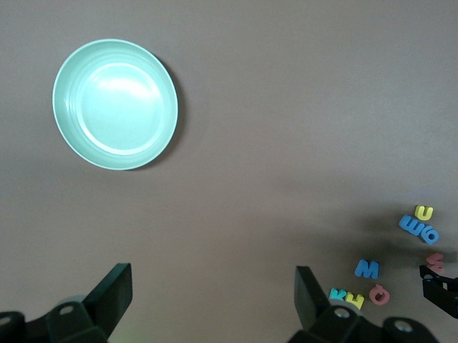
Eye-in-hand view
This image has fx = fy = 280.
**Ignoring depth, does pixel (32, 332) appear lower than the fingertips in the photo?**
yes

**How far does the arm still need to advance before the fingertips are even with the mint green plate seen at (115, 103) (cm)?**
approximately 29.7 cm

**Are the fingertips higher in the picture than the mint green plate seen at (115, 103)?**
no

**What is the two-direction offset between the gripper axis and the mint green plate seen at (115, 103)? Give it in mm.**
left 177 mm and up 151 mm

